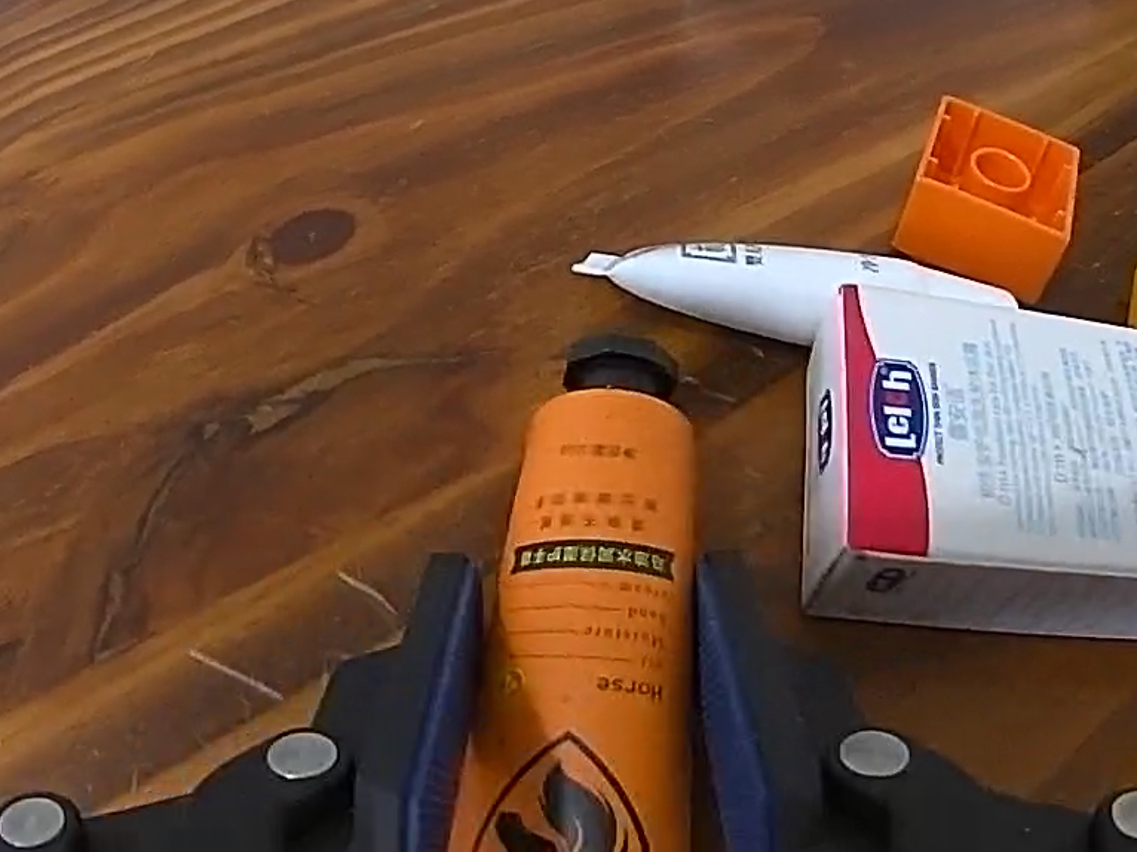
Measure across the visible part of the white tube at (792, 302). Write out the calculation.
Real size: about 1.6 cm
Opposite edges: (788, 342), (799, 247)
Size in pixels = sqrt((799 - 788)^2 + (342 - 247)^2) = 96 px
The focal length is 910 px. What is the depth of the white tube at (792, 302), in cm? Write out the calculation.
Depth = focal length * real size / size in pixels = 910 * 1.6 / 96 = 15.2 cm
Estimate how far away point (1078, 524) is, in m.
0.110
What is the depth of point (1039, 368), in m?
0.125
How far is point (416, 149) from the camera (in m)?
0.194
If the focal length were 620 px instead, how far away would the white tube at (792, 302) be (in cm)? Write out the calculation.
Depth = focal length * real size / size in pixels = 620 * 1.6 / 96 = 10.3 cm
